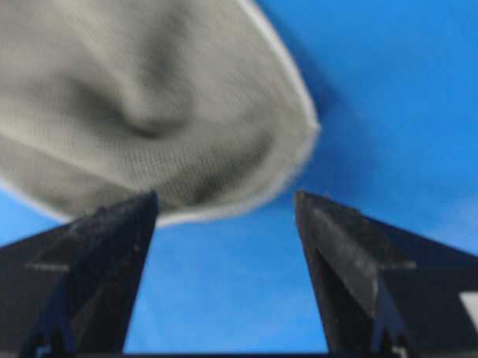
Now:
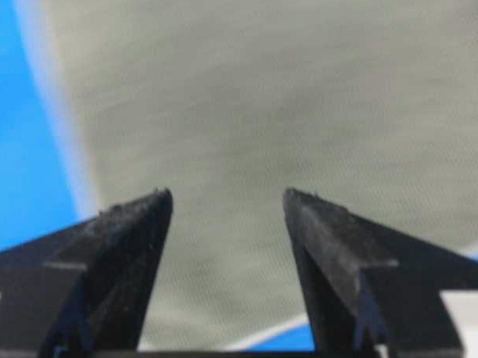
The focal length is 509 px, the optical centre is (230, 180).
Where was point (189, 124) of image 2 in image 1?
[120, 150]
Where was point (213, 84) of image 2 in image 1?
[142, 99]
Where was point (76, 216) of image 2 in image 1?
hidden
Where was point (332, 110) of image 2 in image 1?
[287, 117]
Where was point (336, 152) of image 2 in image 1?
[298, 168]
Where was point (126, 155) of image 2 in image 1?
[53, 192]
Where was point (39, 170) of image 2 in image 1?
out of view
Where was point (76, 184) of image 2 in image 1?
[5, 228]
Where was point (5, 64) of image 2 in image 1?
out of view
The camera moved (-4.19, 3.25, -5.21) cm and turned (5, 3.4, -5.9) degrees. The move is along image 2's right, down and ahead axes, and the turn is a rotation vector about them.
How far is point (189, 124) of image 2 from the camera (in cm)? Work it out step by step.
Same point in image 1: (120, 150)
Lens distortion: small
Without the rotation = (120, 150) rotated by (-5, -3.4, 5.9) degrees = (90, 181)
Parallax in x = 90 − 189 = -99 px
Pixels from centre = 90 − 230 = -140 px
Depth = (focal length × move right − pixels from centre × move ahead) / parallax = (509 × (-4.19) − (-140) × (-5.21)) / (-99) = (-2132.71 − 729.4) / (-99) = -2862.11 / (-99) = 28.9 cm
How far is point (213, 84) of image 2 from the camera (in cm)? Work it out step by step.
Same point in image 1: (142, 99)
Lens distortion: small
Without the rotation = (142, 99) rotated by (-5, -3.4, 5.9) degrees = (118, 133)
Parallax in x = 118 − 213 = -95 px
Pixels from centre = 118 − 230 = -112 px
Depth = (focal length × move right − pixels from centre × move ahead) / parallax = (509 × (-4.19) − (-112) × (-5.21)) / (-95) = (-2132.71 − 583.52) / (-95) = -2716.23 / (-95) = 28.6 cm
